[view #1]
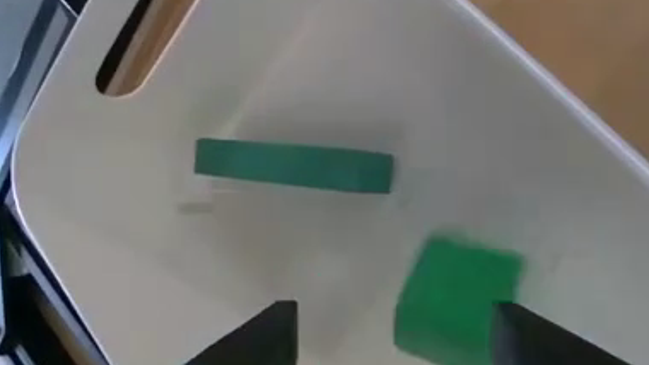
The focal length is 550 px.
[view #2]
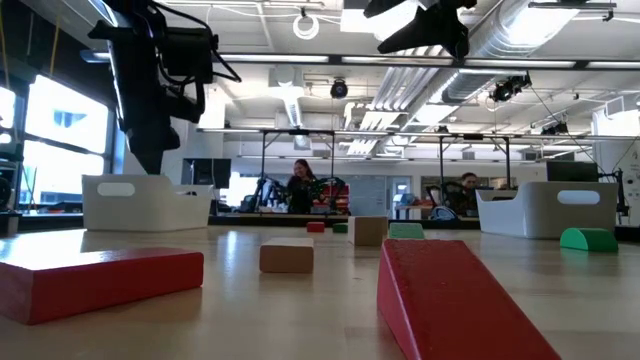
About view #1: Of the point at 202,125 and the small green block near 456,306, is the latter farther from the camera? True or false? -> False.
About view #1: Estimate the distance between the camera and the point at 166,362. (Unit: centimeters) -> 17.1 centimeters.
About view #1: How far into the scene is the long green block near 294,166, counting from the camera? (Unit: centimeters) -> 20.0 centimeters.
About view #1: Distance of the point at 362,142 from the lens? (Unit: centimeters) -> 20.7 centimeters.
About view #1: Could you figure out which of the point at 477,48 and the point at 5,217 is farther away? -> The point at 5,217.
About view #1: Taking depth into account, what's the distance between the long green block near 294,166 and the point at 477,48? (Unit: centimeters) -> 7.4 centimeters.
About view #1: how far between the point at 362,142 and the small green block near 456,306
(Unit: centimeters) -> 6.9 centimeters.
